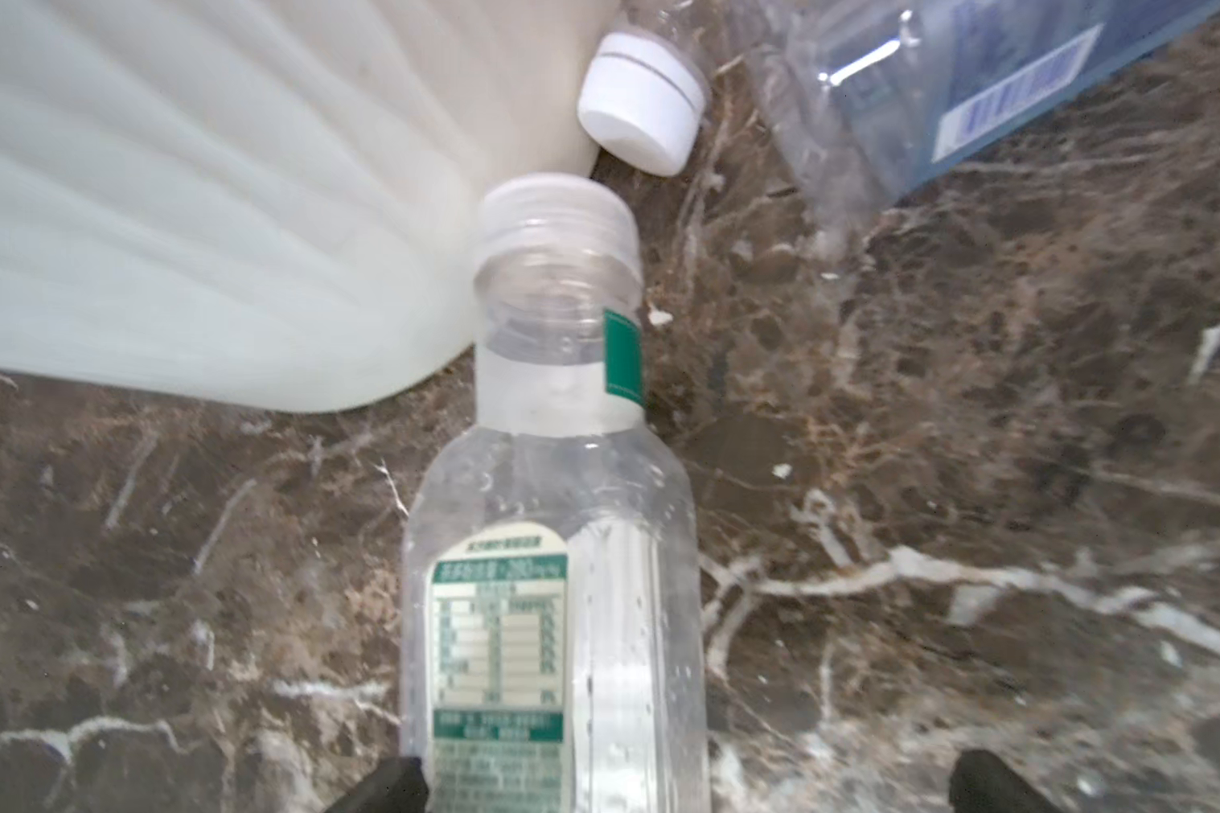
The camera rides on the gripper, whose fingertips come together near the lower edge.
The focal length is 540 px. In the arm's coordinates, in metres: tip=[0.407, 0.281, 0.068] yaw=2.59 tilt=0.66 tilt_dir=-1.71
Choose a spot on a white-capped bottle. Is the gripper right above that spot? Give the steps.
White-capped bottle: pixel (555, 708)
Spot straight below the gripper: (743, 702)
Offset right in the image ≈ -0.021 m
Offset up in the image ≈ 0.013 m
Image right, in the arm's axes = (cos(yaw), sin(yaw)) = (cos(2.59), sin(2.59)) = (-0.852, 0.524)
Image up, in the arm's axes = (-sin(yaw), cos(yaw)) = (-0.524, -0.852)
Move = offset right · image right + offset up · image up = -0.021 · (-0.852, 0.524) + 0.013 · (-0.524, -0.852) = (0.011, -0.022) m
New position = tip + move = (0.407, 0.281) + (0.011, -0.022) = (0.418, 0.259) m
Length of the move = √(0.011² + (-0.022)²) = 0.025 m
Lined up (within 0.02 m)? 0.025 ≥ 0.02, so no
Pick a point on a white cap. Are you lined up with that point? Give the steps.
White cap: pixel (646, 92)
Spot straight below the gripper: (743, 702)
Offset right in the image ≈ -0.017 m
Offset up in the image ≈ 0.146 m
Image right, in the arm's axes = (cos(yaw), sin(yaw)) = (cos(2.59), sin(2.59)) = (-0.852, 0.524)
Image up, in the arm's axes = (-sin(yaw), cos(yaw)) = (-0.524, -0.852)
Move = offset right · image right + offset up · image up = -0.017 · (-0.852, 0.524) + 0.146 · (-0.524, -0.852) = (-0.062, -0.133) m
New position = tip + move = (0.407, 0.281) + (-0.062, -0.133) = (0.345, 0.148) m
Length of the move = √((-0.062)² + (-0.133)²) = 0.147 m
Lined up (within 0.02 m)? 0.147 ≥ 0.02, so no
